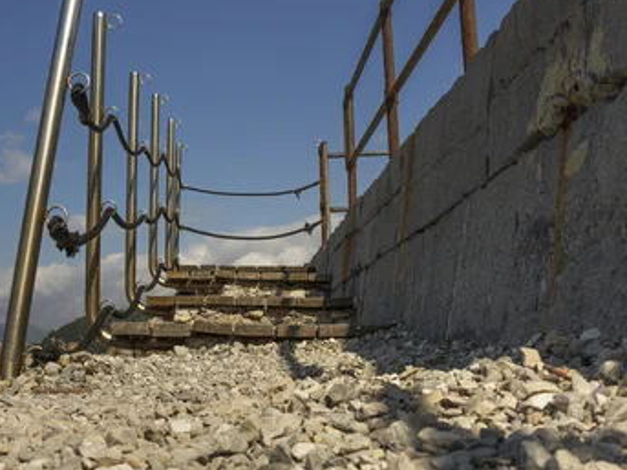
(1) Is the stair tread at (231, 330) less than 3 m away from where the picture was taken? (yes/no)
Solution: No
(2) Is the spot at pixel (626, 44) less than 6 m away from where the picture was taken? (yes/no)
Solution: Yes
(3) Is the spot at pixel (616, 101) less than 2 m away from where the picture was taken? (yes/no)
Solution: No
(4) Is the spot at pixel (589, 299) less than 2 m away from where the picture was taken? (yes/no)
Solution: No
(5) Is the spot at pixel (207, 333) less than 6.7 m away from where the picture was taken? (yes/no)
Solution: Yes
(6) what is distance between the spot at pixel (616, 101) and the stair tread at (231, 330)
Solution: The distance is about 2.38 m.
